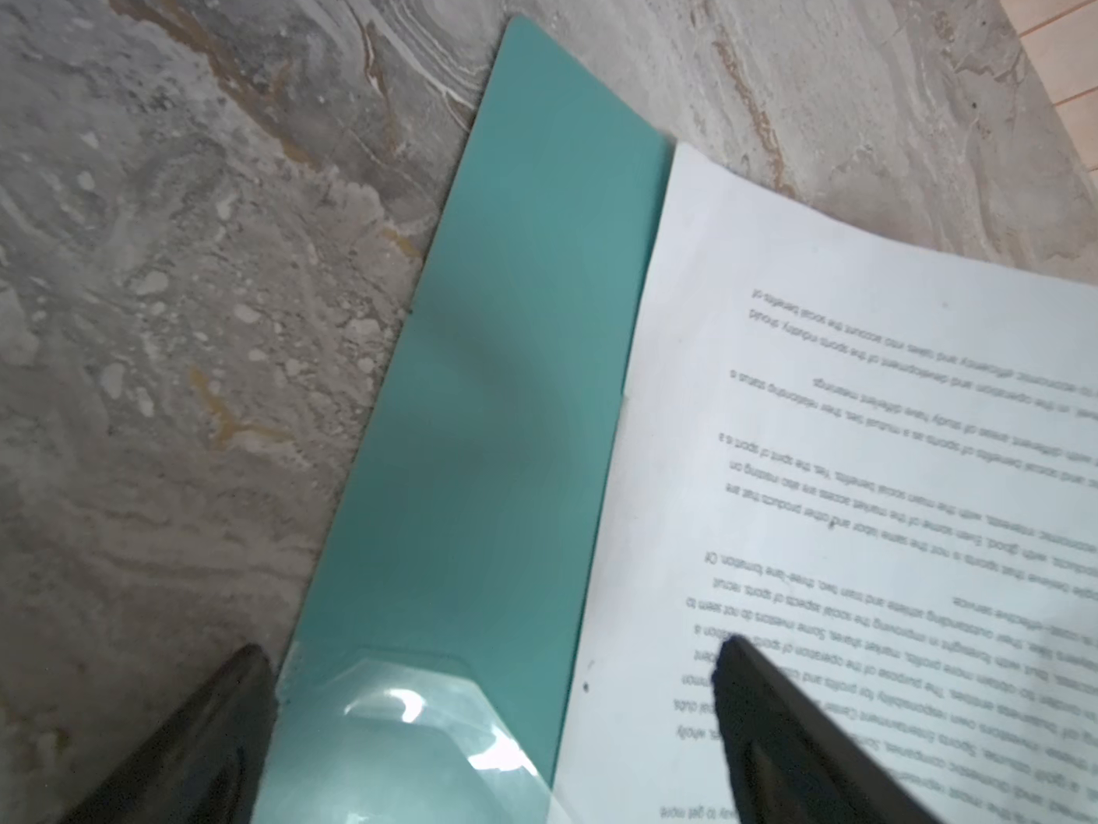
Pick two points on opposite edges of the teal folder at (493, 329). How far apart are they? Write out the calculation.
True size: about 15.0 cm
Edges: (428, 668), (549, 39)
Size in pixels = sqrt((549 - 428)^2 + (668 - 39)^2) = 641 px
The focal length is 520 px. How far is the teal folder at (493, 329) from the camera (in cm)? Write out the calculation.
Depth = focal length * true size / size in pixels = 520 * 15.0 / 641 = 12.2 cm
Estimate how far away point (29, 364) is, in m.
0.085
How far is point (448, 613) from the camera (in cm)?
11.7
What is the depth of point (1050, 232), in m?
0.334
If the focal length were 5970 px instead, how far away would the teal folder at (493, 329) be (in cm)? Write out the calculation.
Depth = focal length * true size / size in pixels = 5970 * 15.0 / 641 = 139.7 cm
